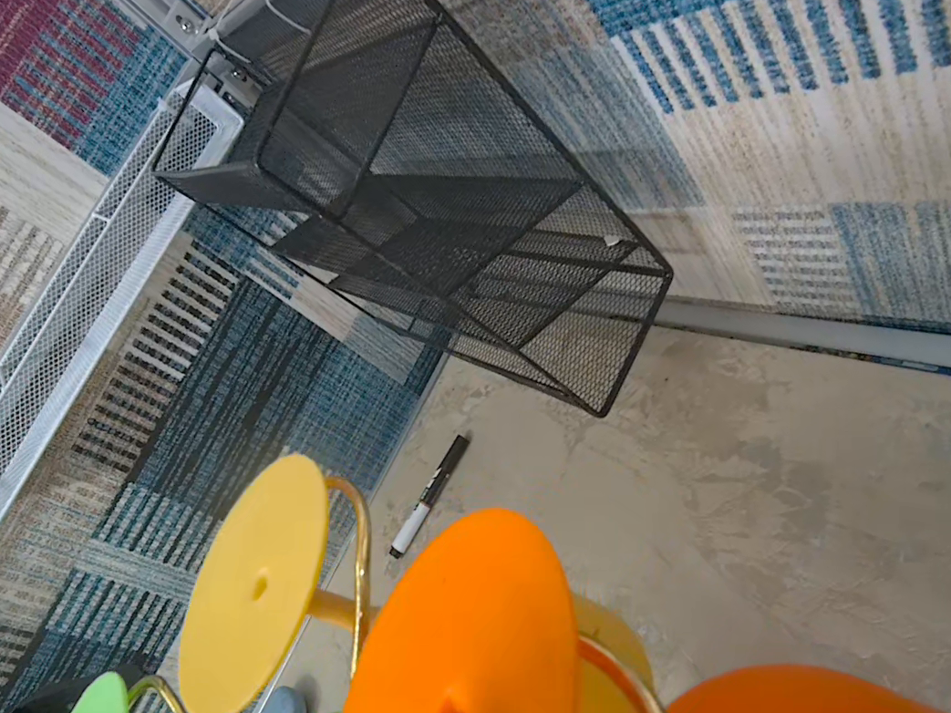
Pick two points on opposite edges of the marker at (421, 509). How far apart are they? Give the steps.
Real span ≈ 14.7 cm
Endpoints: (394, 556), (465, 435)
Span in the image = √((465 - 394)² + (556 - 435)²) = 140 px
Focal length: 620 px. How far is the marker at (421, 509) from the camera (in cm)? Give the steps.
Distance = focal length × real span / span in the image = 620 × 14.7 / 140 = 65.1 cm
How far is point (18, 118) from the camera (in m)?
0.56
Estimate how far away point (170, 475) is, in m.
0.71
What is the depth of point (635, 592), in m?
0.48
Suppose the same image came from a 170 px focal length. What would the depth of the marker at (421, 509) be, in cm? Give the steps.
Distance = focal length × real span / span in the image = 170 × 14.7 / 140 = 17.9 cm
